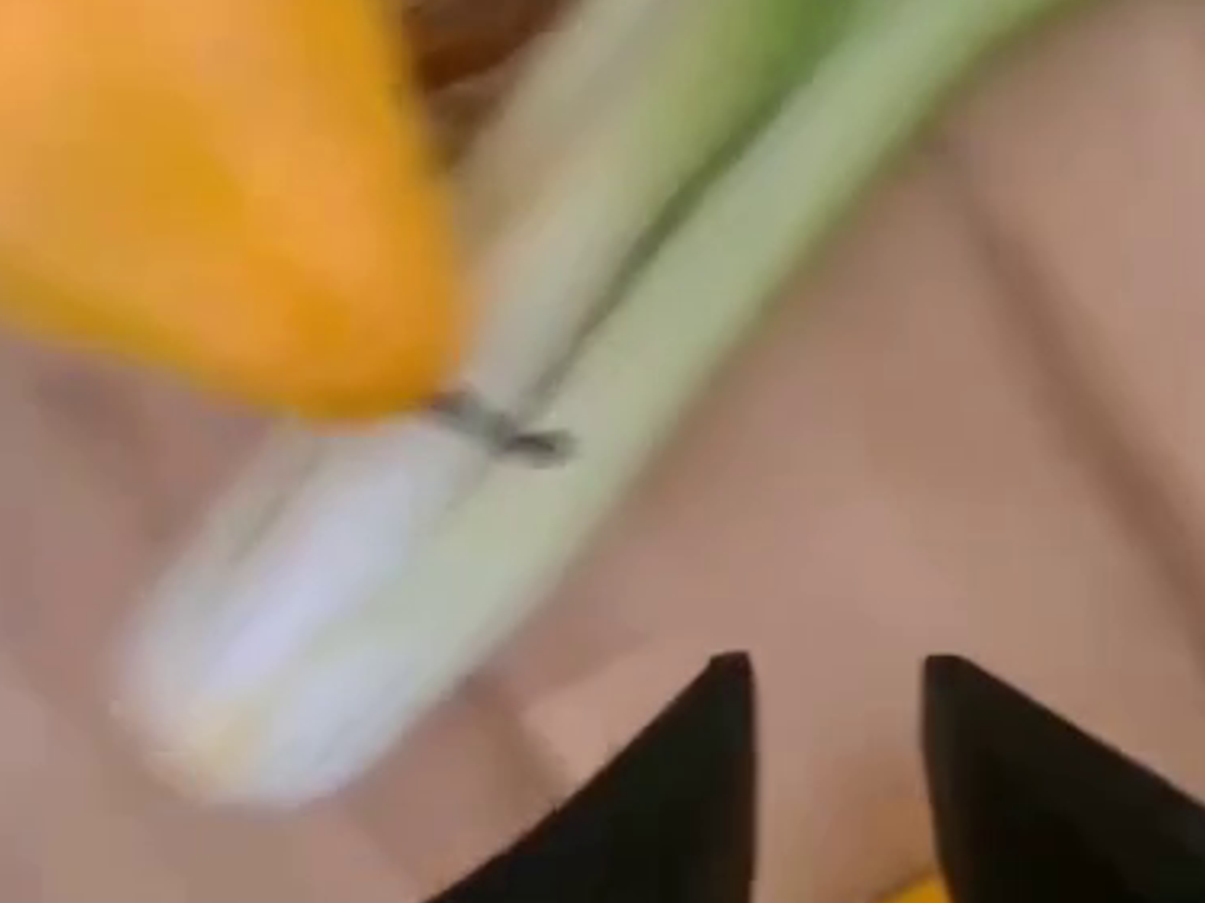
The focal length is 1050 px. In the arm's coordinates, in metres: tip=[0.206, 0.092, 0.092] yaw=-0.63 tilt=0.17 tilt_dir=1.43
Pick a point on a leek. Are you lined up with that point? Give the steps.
Leek: pixel (573, 412)
Spot straight below the gripper: (850, 492)
Error right in the image ≈ -0.056 m
Error up in the image ≈ 0.016 m
Image right, in the arm's axes = (cos(yaw), sin(yaw)) = (cos(-0.63), sin(-0.63)) = (0.808, -0.589)
Image up, in the arm's axes = (-sin(yaw), cos(yaw)) = (0.589, 0.808)
Move = error right × image right + error up × image up = -0.056 × (0.808, -0.589) + 0.016 × (0.589, 0.808) = (-0.036, 0.046) m
Goal = tip + move = (0.206, 0.092) + (-0.036, 0.046) = (0.170, 0.138) m
Length of the move = √((-0.036)² + 0.046²) = 0.058 m
Lined up (within 0.02 m)? 0.058 ≥ 0.02, so no
